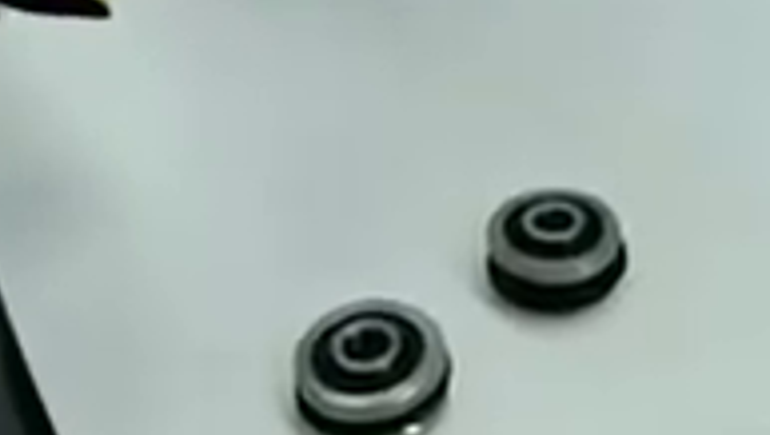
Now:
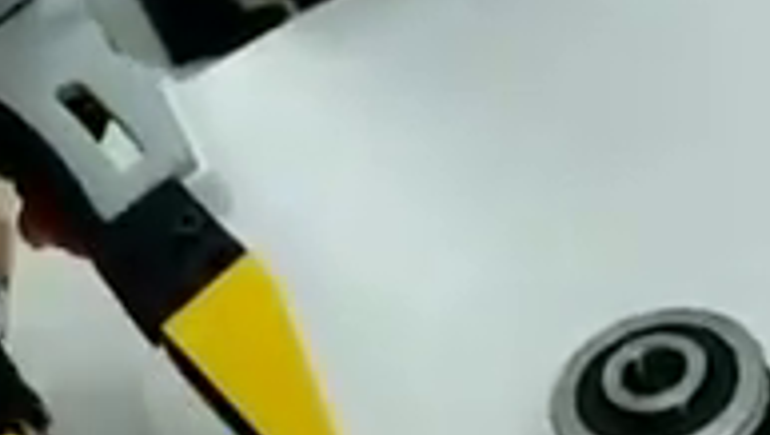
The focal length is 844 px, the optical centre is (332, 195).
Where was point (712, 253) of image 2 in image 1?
[580, 158]
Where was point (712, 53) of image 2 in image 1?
[574, 25]
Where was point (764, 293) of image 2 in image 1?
[617, 185]
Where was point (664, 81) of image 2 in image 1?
[538, 39]
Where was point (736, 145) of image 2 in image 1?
[593, 92]
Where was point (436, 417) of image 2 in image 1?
[398, 245]
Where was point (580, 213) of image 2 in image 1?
[483, 122]
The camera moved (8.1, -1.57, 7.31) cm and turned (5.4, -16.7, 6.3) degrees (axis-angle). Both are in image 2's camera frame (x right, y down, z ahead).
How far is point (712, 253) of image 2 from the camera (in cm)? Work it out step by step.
Match in image 1: (580, 158)
Lens distortion: too large to triangulate
Estimated depth ~ 18.9 cm
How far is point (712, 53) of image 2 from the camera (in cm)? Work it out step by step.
Match in image 1: (574, 25)
Lens distortion: too large to triangulate
Estimated depth ~ 26.7 cm
